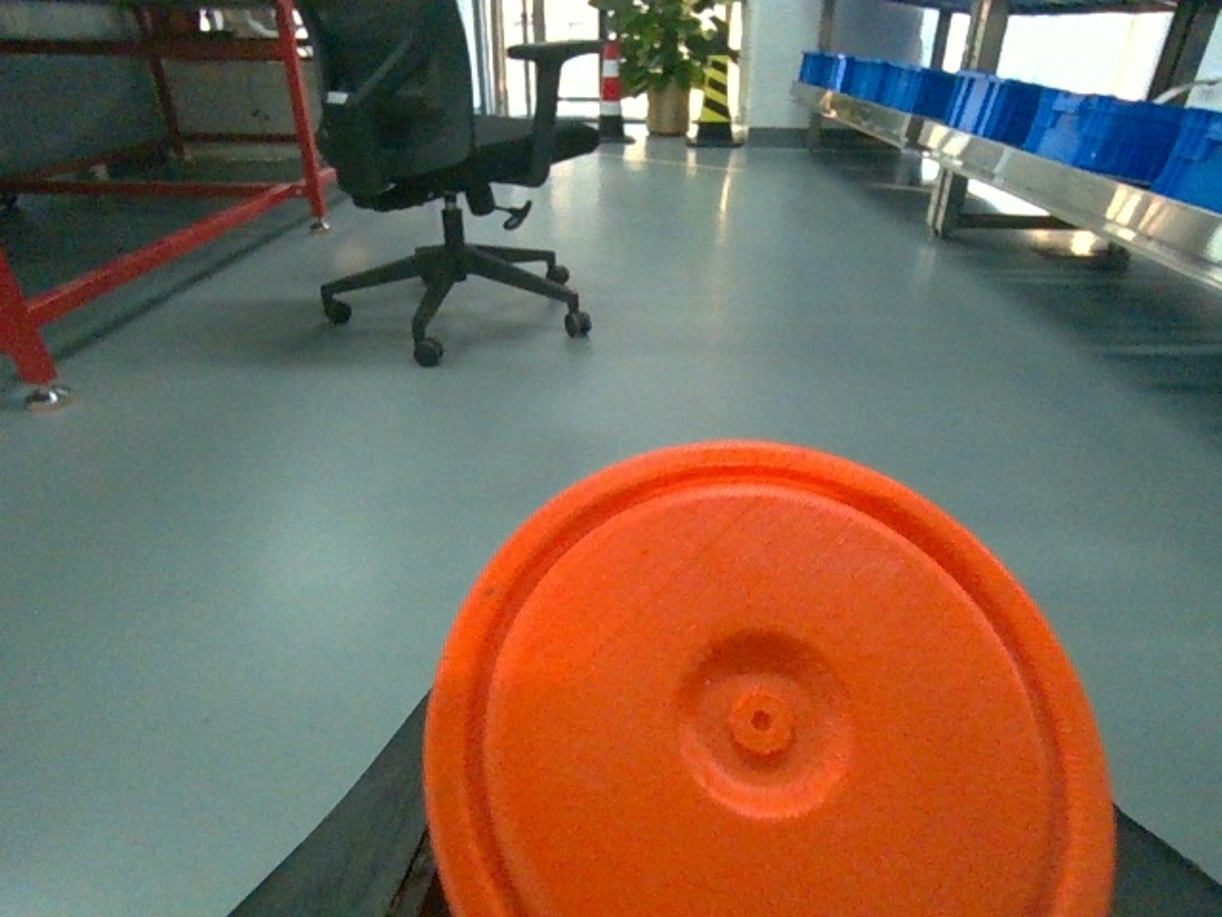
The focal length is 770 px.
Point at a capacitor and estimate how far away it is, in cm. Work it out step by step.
Position in the image: (764, 652)
Endpoints: (436, 679), (1077, 679)
Size in the image = 1077 − 436 = 641 px
Real size ≈ 5.4 cm
Depth = focal length × real size / size in the image = 770 × 5.4 / 641 = 6.5 cm
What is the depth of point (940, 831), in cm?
6.2
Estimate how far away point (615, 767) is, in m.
0.063
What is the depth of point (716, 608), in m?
0.064
